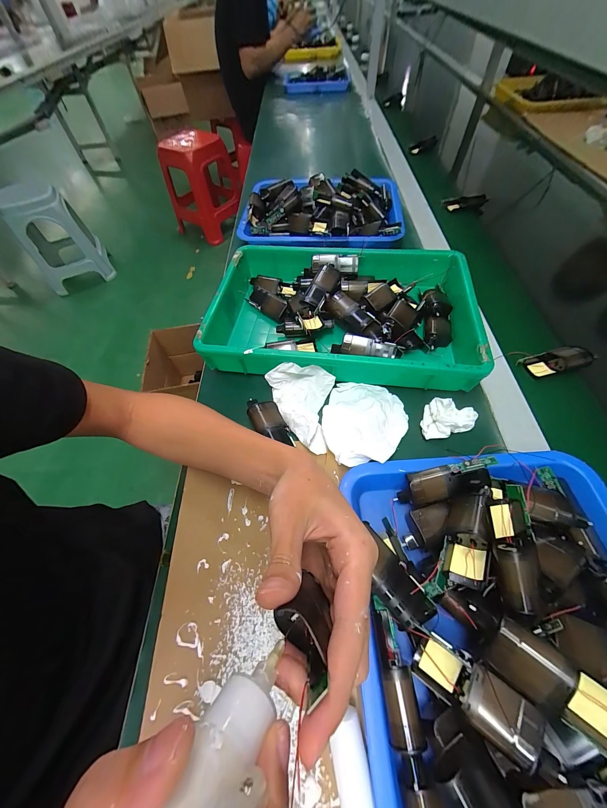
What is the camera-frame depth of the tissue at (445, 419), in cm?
33.4
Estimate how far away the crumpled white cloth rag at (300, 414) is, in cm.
35.4
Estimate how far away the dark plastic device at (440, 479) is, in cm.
28.3
